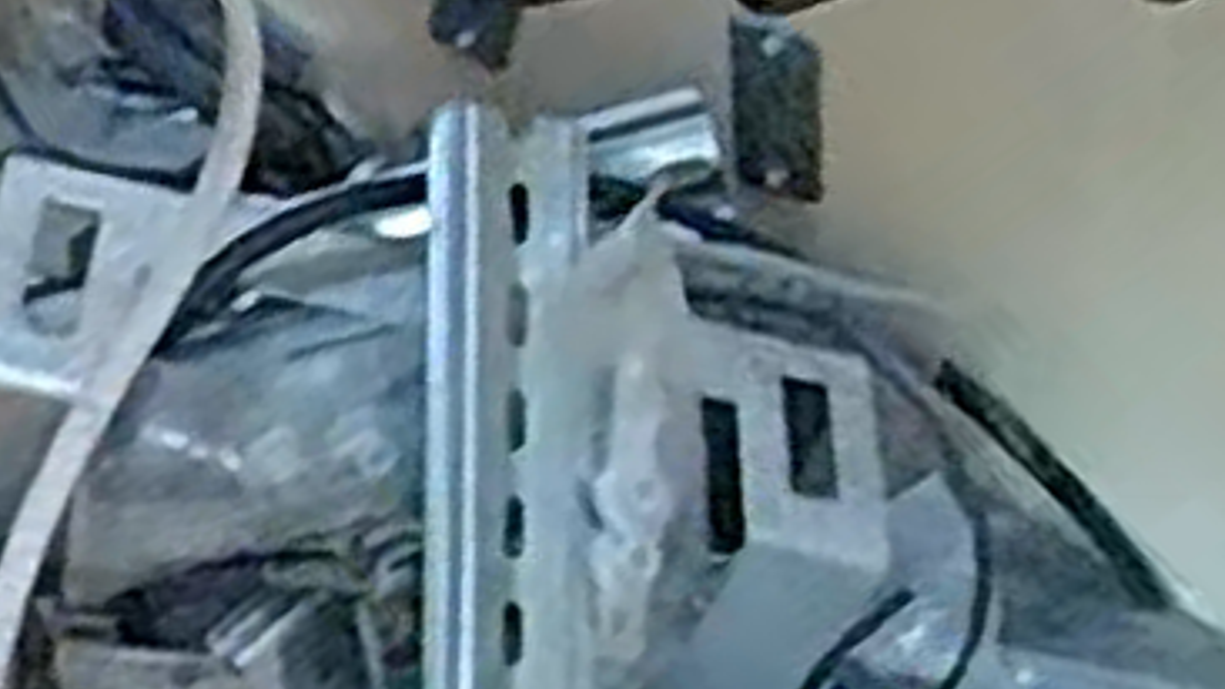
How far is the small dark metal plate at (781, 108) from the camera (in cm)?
48.2
